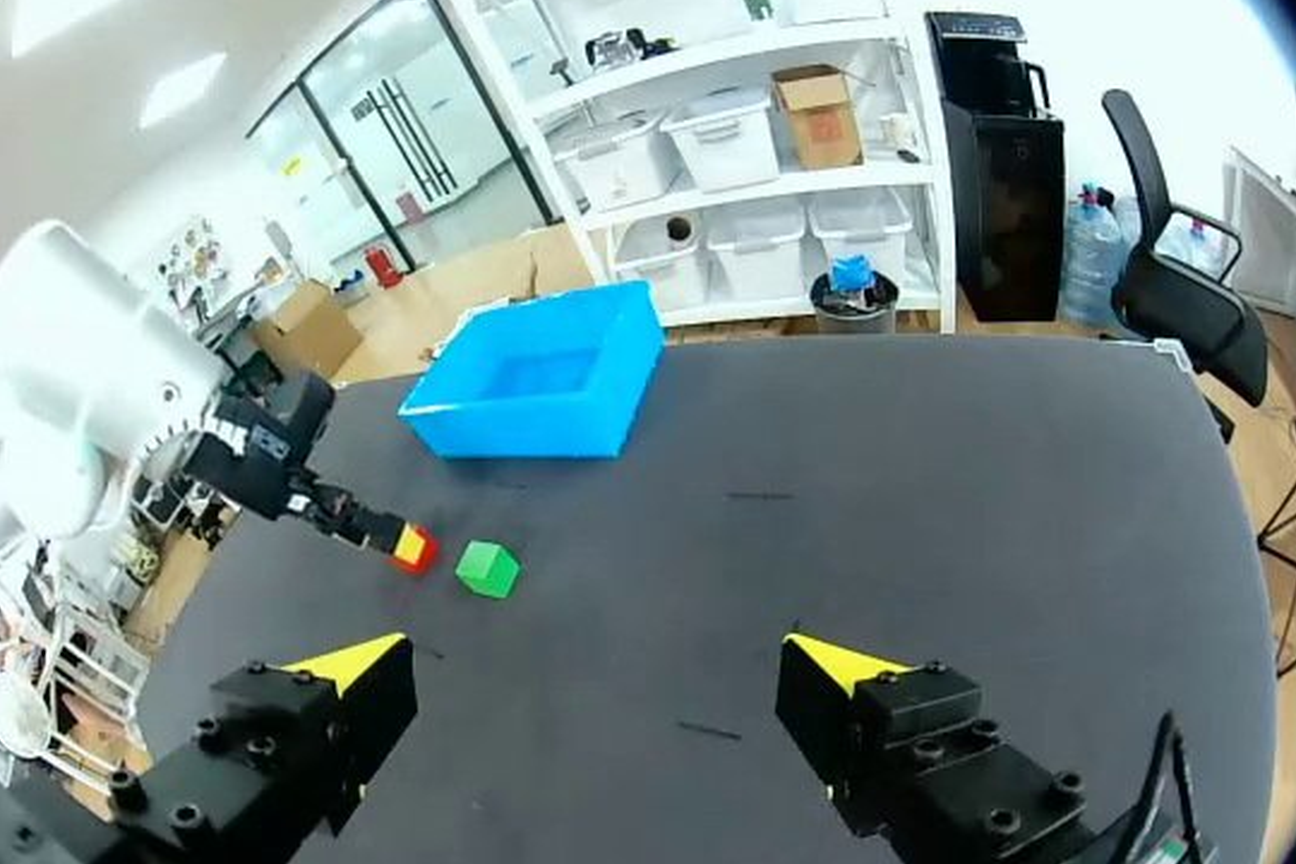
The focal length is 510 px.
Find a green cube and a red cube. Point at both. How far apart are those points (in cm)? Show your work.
Green cube: pixel (490, 572), depth ≈ 34.8 cm
Red cube: pixel (418, 546), depth ≈ 39.1 cm
Gap across the image ≈ 7.3 cm
Depth gap = 39.1 − 34.8 = 4.3 cm
Straight-line distance = √(gap across the image² + depth gap²) = √(7.3² + 4.3²) = 8.5 cm
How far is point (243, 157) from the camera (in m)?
3.219
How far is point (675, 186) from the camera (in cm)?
133.4
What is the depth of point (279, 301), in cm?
294.3
